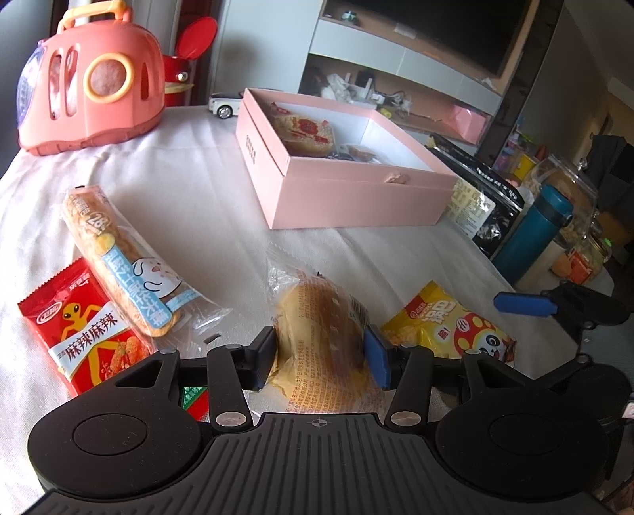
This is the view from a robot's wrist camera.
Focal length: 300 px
From this vantage point, how far off is the spot at (397, 274)?
(1) 381 millimeters
(2) 248 millimeters
2
From this vantage point, how far off is the spot at (323, 386)?
(1) 115 millimeters
(2) 75 millimeters
(3) 48 millimeters
1
From this vantage point, how far off is the spot at (320, 378)?
(1) 116 millimeters
(2) 63 millimeters
1
